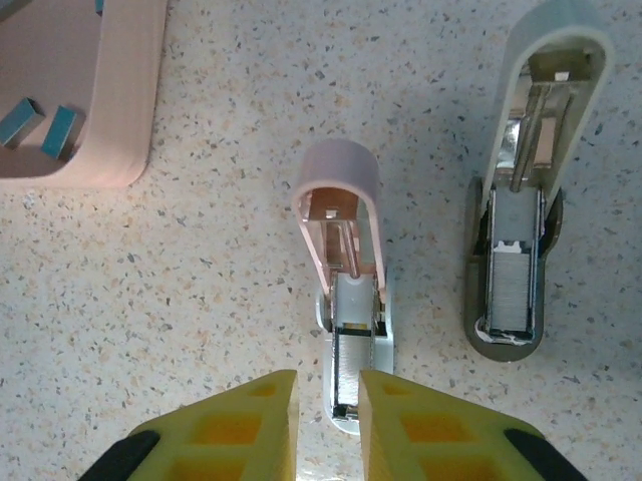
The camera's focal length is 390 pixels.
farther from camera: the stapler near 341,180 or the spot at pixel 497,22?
The spot at pixel 497,22
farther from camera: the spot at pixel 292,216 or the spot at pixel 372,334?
The spot at pixel 292,216
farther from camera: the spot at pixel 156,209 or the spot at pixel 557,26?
The spot at pixel 156,209
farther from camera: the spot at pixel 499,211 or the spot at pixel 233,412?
The spot at pixel 499,211
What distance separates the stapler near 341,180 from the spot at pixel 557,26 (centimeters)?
Around 5.9 centimetres
